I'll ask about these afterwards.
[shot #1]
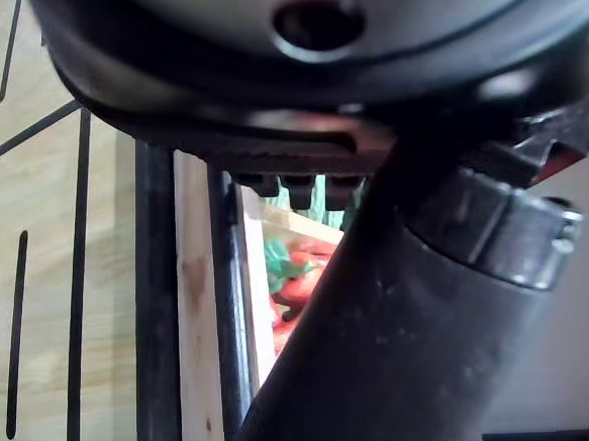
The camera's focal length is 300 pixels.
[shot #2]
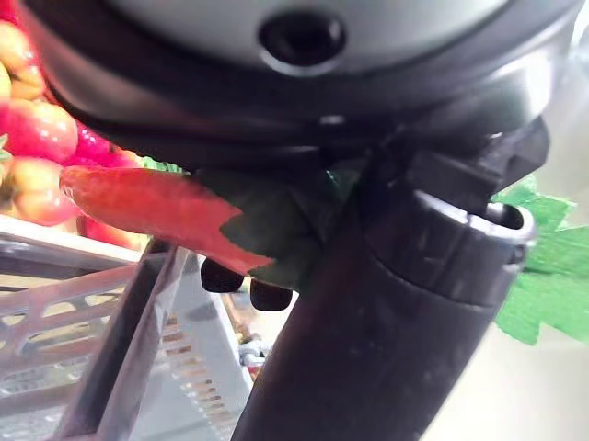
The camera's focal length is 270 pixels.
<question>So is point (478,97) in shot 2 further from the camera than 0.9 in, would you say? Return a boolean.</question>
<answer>True</answer>
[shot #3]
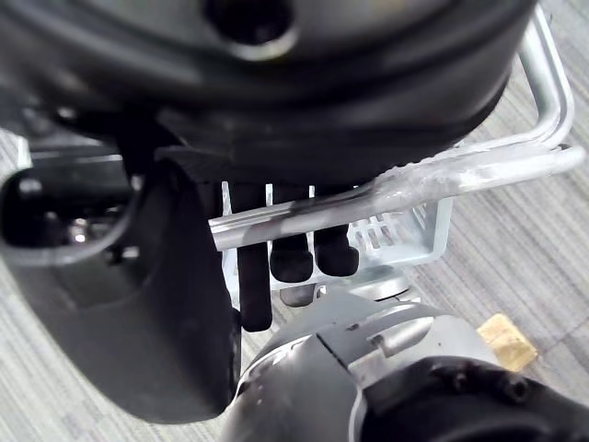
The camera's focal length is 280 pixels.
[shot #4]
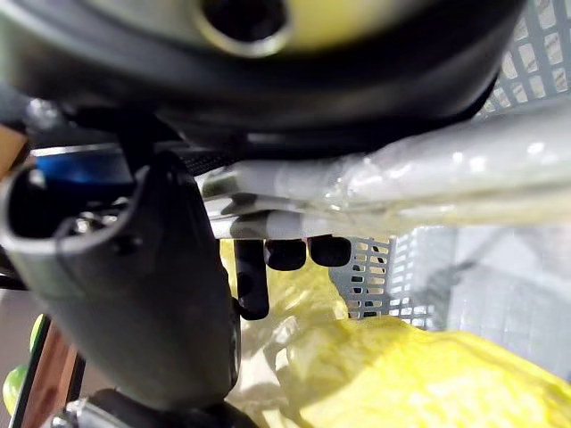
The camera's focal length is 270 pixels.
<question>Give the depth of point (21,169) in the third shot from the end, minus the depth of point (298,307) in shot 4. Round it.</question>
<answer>5 in</answer>
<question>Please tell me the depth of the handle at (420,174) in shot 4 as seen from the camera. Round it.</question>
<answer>Approximately 2 in</answer>
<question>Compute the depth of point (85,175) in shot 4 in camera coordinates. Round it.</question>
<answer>Approximately 2 in</answer>
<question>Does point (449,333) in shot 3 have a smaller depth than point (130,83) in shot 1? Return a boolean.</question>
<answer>False</answer>
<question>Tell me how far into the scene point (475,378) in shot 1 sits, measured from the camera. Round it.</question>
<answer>Approximately 2 in</answer>
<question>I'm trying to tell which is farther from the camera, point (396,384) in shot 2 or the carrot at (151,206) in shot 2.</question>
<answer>The carrot at (151,206) in shot 2</answer>
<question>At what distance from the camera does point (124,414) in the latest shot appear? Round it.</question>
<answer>Approximately 3 in</answer>
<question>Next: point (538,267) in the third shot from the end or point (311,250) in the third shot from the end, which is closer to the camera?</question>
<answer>Point (311,250) in the third shot from the end</answer>
